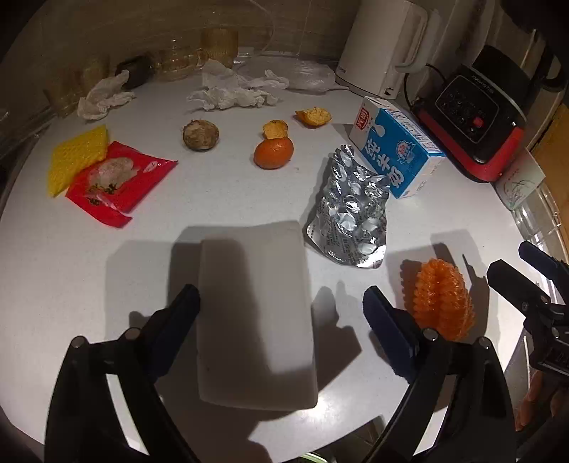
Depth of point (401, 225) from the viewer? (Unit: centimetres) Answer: 18.9 centimeters.
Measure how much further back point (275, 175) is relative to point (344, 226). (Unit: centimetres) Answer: 3.2 centimeters.
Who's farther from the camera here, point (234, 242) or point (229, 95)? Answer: Point (229, 95).
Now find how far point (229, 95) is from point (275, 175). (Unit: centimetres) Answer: 13.5 centimeters.
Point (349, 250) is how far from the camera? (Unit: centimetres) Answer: 15.7 centimeters.
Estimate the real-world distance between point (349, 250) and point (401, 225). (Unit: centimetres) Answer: 7.6 centimeters.
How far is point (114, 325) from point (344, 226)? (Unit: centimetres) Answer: 18.2 centimeters.
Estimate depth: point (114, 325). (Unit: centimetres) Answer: 10.6 centimeters.
